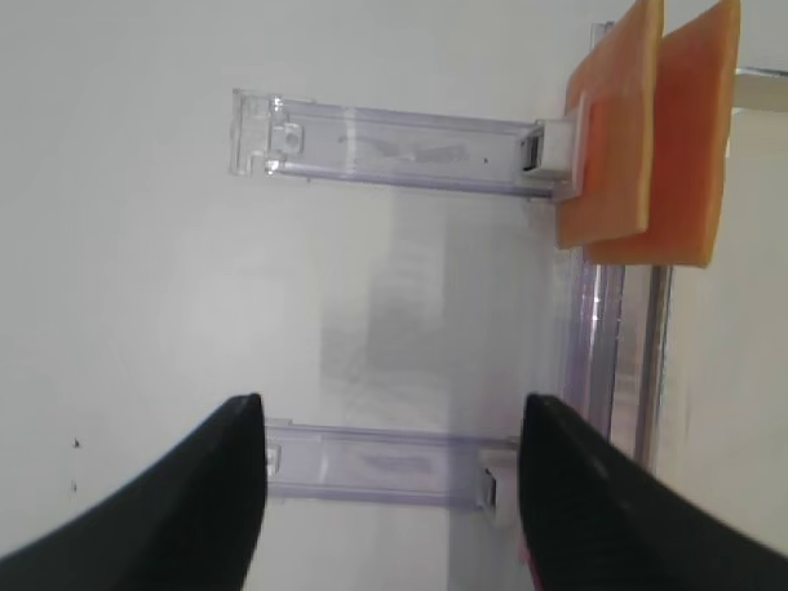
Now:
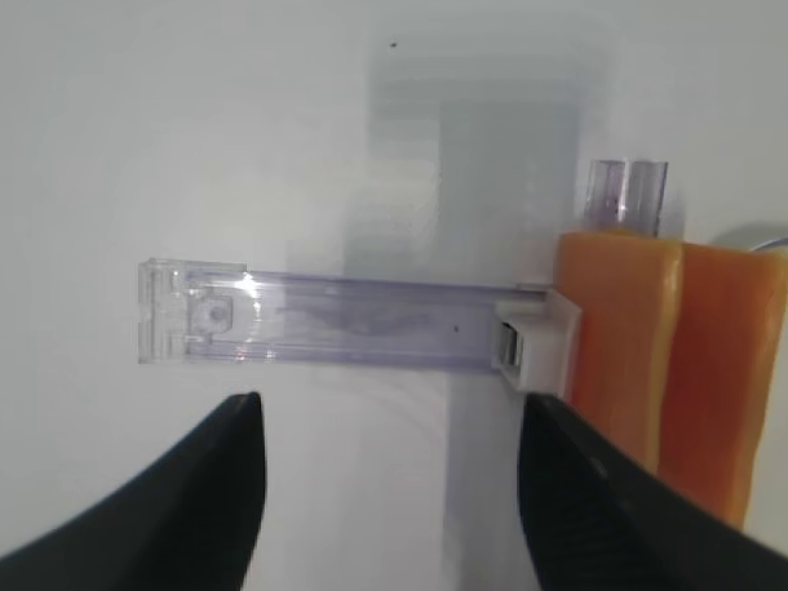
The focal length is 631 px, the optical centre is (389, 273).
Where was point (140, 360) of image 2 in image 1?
[228, 170]
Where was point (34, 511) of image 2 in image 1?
[127, 304]
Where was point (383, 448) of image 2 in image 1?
[422, 261]
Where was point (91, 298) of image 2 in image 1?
[191, 121]
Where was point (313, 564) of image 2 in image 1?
[360, 364]
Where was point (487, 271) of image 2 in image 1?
[512, 110]
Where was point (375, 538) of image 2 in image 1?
[414, 342]
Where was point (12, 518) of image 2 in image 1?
[107, 309]
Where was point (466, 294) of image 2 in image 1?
[495, 130]
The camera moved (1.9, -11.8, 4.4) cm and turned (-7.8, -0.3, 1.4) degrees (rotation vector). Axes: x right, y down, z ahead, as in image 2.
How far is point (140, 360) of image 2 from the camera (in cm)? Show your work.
Same point in image 1: (228, 170)
Lens distortion: small
Without the rotation = (228, 170) rotated by (7.8, 0.3, -1.4) degrees = (223, 84)
Disparity in y = 84 - 360 = -276 px
Pixels from centre = 84 - 273 = -189 px
Depth = (focal length * move down - pixels from centre * move ahead) / disparity = (631 * (-11.8) - (-189) * 4.4) / (-276) = (-7445.8 - (-831.6)) / (-276) = -6614.2 / (-276) = 24.0 cm
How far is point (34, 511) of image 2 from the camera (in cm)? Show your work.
Same point in image 1: (127, 304)
Lens distortion: small
Without the rotation = (127, 304) rotated by (7.8, 0.3, -1.4) degrees = (130, 224)
Disparity in y = 224 - 511 = -287 px
Pixels from centre = 224 - 273 = -49 px
Depth = (focal length * move down - pixels from centre * move ahead) / disparity = (631 * (-11.8) - (-49) * 4.4) / (-287) = (-7445.8 - (-215.6)) / (-287) = -7230.2 / (-287) = 25.2 cm
